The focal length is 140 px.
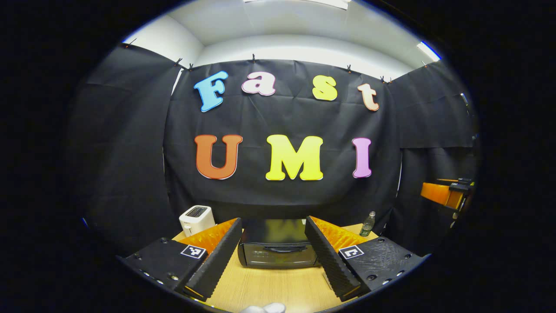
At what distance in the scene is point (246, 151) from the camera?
0.784 m

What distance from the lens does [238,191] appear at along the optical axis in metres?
0.768

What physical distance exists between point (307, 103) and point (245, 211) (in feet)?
2.766

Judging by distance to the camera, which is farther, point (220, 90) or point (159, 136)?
point (220, 90)

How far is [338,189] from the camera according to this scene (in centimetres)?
79.0

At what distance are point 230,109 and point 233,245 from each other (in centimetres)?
84.2

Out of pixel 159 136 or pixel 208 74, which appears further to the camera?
pixel 208 74

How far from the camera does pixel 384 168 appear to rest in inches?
31.49

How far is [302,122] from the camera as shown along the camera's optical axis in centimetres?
80.2

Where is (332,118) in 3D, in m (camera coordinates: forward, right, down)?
(0.799, 0.356, -0.293)

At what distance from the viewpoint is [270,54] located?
2.587ft

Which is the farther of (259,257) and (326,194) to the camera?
(326,194)

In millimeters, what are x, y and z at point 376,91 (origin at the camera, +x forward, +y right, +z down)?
(780, 829, -640)

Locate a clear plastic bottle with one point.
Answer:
[367,224]

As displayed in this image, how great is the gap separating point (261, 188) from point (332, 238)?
70.7 cm

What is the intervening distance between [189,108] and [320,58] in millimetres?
1104

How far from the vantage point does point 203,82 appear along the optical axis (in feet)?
2.488

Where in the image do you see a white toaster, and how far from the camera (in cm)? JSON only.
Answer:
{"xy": [196, 219], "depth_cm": 49.9}

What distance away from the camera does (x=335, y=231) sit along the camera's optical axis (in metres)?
0.104

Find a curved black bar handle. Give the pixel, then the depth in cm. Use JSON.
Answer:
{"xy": [278, 249], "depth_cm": 34.7}
